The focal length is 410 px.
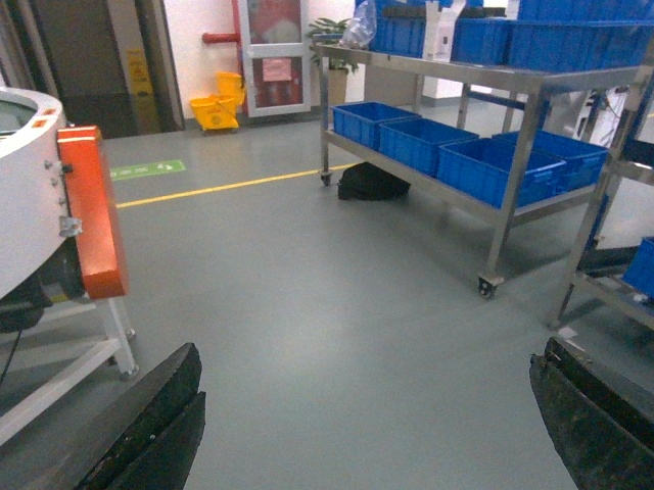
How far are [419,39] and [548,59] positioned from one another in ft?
1.938

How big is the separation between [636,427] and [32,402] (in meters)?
1.370

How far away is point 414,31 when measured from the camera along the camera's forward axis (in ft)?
6.253

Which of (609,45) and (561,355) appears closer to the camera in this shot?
(561,355)

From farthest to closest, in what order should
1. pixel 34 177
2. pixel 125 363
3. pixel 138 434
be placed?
pixel 125 363, pixel 34 177, pixel 138 434

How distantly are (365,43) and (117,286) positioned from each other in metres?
1.817

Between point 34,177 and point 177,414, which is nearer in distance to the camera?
point 177,414

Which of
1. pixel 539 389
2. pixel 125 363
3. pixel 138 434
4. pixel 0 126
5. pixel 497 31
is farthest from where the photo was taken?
pixel 497 31

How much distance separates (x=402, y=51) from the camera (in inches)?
79.67

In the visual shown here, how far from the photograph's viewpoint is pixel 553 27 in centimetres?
151.2

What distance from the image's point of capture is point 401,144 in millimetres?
2072

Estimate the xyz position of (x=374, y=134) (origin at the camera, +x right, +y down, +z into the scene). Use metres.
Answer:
(0.203, -0.666, 2.247)

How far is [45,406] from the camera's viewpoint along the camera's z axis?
3.630ft

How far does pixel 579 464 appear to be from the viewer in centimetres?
8.6

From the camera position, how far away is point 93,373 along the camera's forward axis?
1398mm

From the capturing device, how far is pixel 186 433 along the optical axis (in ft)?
0.293

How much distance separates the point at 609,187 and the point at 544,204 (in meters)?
0.396

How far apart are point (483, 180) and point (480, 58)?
0.561 meters

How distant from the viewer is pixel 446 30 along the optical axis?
1760 mm

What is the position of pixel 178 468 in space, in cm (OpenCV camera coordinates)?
(-3.4, 4.6, 8.9)

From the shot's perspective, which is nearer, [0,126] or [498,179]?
[0,126]

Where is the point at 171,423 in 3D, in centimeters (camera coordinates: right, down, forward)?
(-3.4, 3.5, 8.5)

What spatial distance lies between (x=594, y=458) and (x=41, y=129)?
3.893 feet
